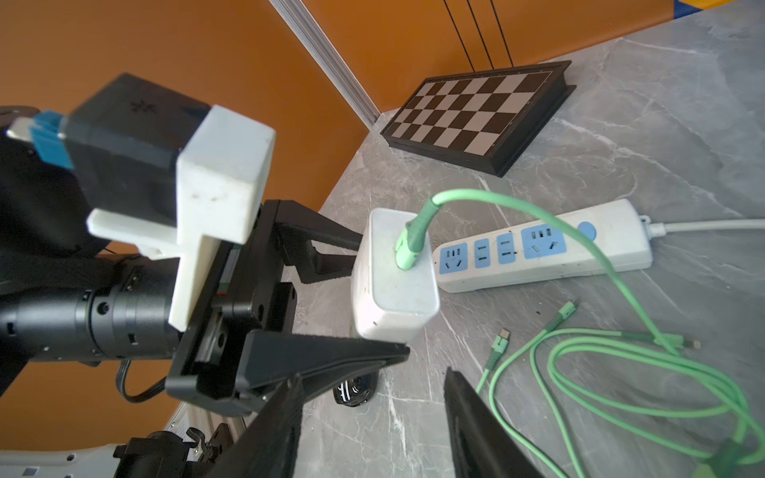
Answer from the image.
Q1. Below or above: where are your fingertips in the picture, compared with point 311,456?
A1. above

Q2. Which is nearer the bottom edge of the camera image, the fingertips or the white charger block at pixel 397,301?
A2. the fingertips

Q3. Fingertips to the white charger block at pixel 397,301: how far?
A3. 30 millimeters

